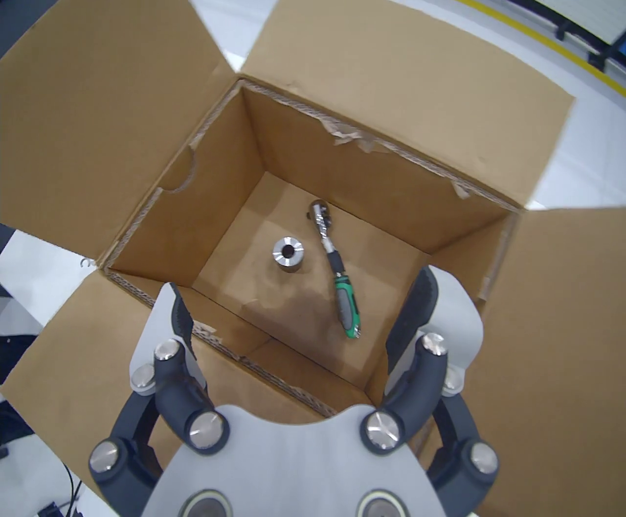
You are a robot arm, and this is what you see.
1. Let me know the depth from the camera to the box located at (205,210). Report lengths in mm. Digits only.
291
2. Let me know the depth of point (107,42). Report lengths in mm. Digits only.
148
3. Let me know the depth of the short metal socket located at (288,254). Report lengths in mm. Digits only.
319
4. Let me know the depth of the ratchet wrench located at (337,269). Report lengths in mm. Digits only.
326
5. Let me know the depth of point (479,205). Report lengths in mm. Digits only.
217
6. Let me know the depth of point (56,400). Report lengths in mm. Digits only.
156
